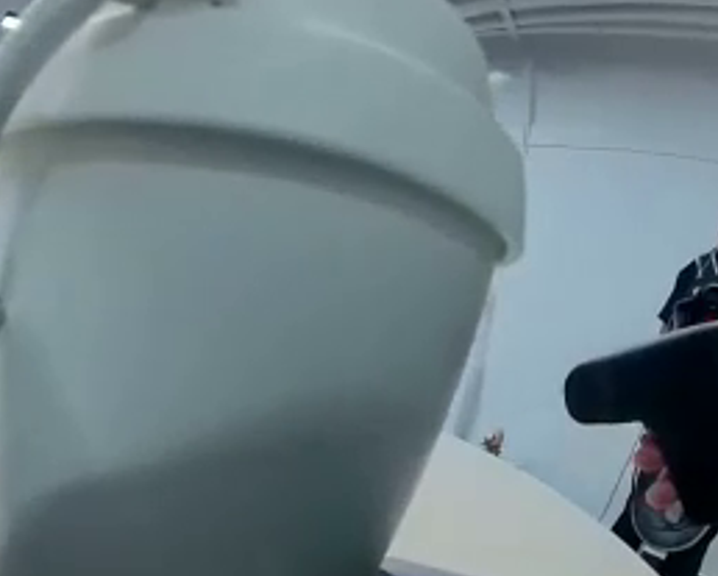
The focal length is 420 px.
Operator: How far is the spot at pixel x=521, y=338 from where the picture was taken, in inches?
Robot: 112.3 inches.
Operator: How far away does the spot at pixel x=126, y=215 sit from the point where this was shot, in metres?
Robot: 0.042 metres.
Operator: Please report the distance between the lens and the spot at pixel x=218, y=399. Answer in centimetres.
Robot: 4.6 centimetres.
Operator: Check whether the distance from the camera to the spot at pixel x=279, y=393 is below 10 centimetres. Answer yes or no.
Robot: Yes.
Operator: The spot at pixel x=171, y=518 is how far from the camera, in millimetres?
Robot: 44 millimetres.
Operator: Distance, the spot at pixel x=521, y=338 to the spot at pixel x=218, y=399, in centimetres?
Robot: 301.0 centimetres.
